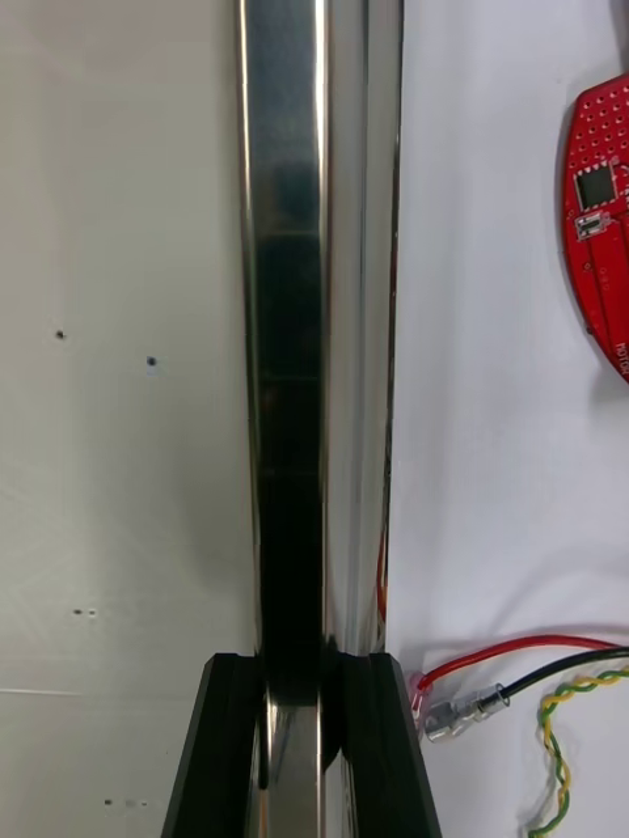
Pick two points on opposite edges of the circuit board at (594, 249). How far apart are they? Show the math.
Real span ≈ 4.2 cm
Endpoints: (594, 87), (594, 341)
Apparent span = 341 − 87 = 254 px
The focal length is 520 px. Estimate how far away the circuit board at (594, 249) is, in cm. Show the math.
Distance = focal length × real span ÷ apparent span = 520 × 4.2 ÷ 254 = 8.6 cm
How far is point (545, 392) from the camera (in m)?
0.098
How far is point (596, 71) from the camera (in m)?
0.083
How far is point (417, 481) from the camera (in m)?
0.105
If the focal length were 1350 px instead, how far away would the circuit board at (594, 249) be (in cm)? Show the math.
Distance = focal length × real span ÷ apparent span = 1350 × 4.2 ÷ 254 = 22.3 cm
